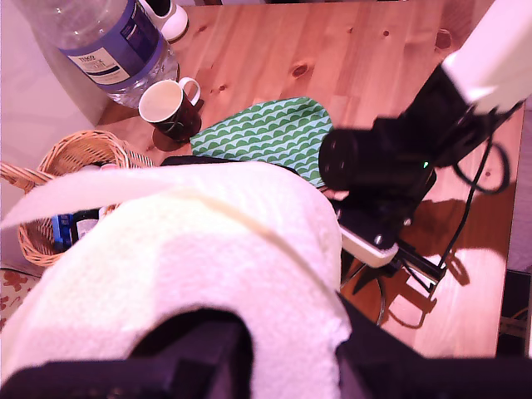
Swinging the camera right or left: which one points it more at the mug @ (165, 105)?
left

In top-left-origin pixel coordinates, would checking whether the y of the bottle @ (110, 37) is below the y of the mug @ (165, 105) numerically return true?
yes

